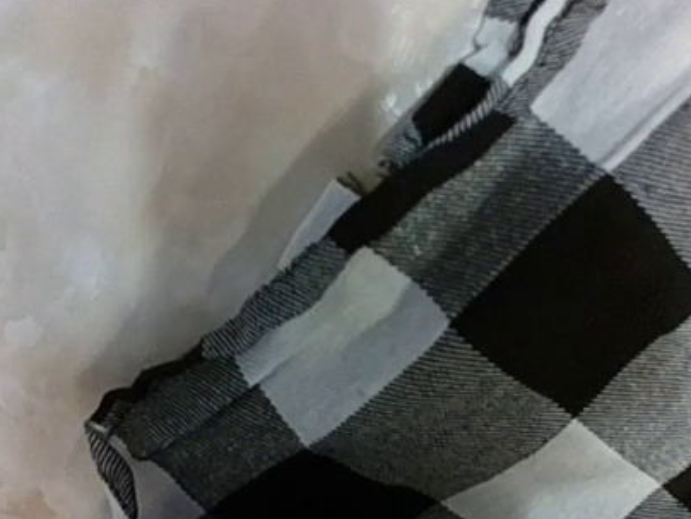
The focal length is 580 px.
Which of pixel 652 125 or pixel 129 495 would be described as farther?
pixel 129 495

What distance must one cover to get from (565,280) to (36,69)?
119 millimetres

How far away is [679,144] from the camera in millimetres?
93

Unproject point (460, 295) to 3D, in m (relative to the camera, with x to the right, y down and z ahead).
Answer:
(0.021, 0.007, 0.105)

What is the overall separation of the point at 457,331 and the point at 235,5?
7.6cm

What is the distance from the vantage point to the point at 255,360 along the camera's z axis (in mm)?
117

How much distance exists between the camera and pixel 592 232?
3.91 inches

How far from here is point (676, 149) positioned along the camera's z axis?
3.68 inches

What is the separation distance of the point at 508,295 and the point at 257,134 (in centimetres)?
5.8

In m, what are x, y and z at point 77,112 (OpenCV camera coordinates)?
(-0.058, -0.032, 0.115)

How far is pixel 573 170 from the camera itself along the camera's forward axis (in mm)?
97

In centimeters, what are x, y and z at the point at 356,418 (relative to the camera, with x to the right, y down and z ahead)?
(0.2, 3.2, 11.6)

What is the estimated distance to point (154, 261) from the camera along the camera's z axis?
0.407ft

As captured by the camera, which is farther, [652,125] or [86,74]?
[86,74]

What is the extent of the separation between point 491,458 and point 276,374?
1.98 inches

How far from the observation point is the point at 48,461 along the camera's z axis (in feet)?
0.476

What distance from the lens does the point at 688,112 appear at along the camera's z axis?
0.091 meters

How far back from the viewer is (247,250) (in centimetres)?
12.1

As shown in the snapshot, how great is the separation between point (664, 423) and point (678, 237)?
0.152ft

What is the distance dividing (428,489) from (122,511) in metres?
0.074

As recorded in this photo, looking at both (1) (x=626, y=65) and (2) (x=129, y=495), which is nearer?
(1) (x=626, y=65)
